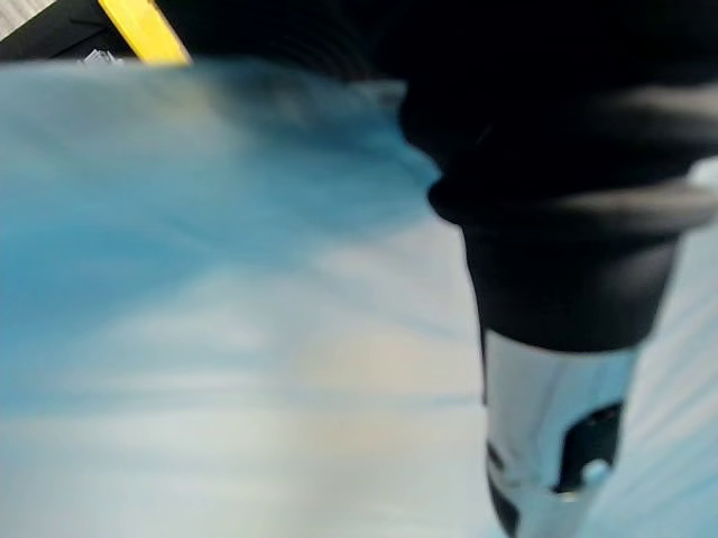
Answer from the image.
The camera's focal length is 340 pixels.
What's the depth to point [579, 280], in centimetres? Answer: Approximately 7.2 centimetres.
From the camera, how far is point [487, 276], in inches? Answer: The camera is 3.3 inches from point [487, 276].
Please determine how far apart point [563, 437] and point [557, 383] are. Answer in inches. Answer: Roughly 0.8 inches in a straight line.
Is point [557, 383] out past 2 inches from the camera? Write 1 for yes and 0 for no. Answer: 1
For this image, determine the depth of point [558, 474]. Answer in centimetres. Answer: 10.3 centimetres, roughly.
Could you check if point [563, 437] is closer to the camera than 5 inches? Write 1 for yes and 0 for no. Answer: 1
